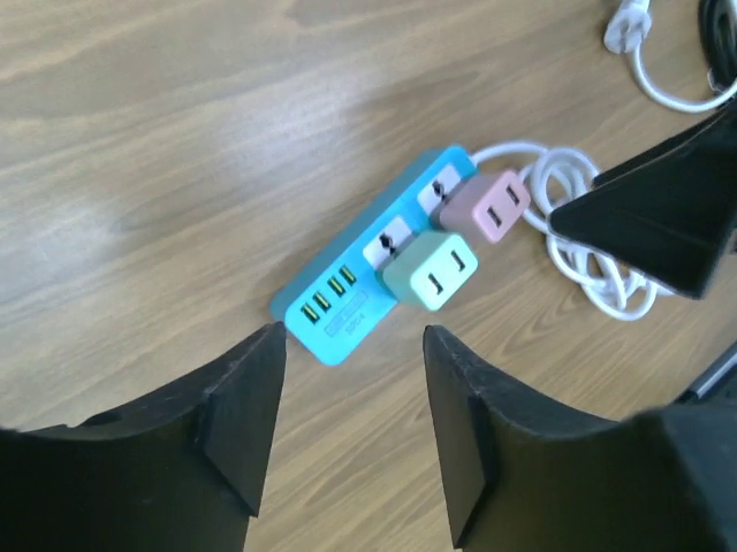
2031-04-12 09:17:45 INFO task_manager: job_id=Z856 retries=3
Query: Give me the depth of the mint-green plug located at 431,271. Use meters. Reply in plain English.
Result: The camera is separated from the mint-green plug located at 431,271 by 0.234 meters.
Query: the depth at the mauve plug located at 486,206 in meters? Reply in plain English.
Result: In this image, the depth of the mauve plug located at 486,206 is roughly 0.244 meters.
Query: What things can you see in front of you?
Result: Power strip, two cube plugs, white cord, black cable, wooden surface, gripper fingers
Query: Could you estimate how far the point at 202,419 is from the camera in meters? Reply in plain English.
Result: The z-distance from the camera to the point at 202,419 is 0.081 meters.
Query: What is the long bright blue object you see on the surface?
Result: It is a power strip with USB ports.
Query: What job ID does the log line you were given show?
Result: Z856
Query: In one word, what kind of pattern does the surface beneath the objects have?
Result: Woodgrain
